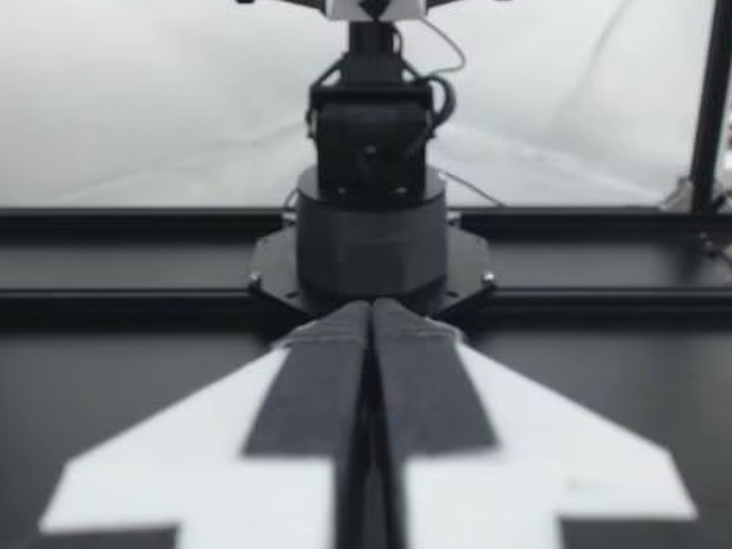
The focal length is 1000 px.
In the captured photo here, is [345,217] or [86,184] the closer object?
[345,217]

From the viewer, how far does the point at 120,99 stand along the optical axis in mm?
924

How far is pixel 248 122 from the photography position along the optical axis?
3.186 ft

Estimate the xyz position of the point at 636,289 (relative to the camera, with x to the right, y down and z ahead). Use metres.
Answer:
(0.211, 0.012, 0.776)

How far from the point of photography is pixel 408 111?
0.626 metres

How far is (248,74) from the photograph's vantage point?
0.951 m

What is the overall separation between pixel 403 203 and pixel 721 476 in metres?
0.269

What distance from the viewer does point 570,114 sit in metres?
0.950

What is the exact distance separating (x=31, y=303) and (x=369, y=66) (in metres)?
0.315

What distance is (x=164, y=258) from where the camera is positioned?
81.8 centimetres

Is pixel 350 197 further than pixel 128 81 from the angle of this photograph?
No

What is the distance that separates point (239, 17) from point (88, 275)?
29.2 centimetres

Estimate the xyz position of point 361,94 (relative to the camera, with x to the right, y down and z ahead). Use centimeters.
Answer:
(-0.3, -11.4, 62.8)

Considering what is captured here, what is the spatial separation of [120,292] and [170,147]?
25.0cm

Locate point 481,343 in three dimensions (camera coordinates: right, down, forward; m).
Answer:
(0.085, 0.051, 0.736)

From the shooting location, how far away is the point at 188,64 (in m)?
0.930

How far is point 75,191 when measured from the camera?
945mm

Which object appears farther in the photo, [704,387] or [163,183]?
[163,183]

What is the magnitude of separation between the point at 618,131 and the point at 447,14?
197 millimetres

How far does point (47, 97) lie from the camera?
2.961 ft

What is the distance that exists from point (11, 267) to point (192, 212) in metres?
0.154
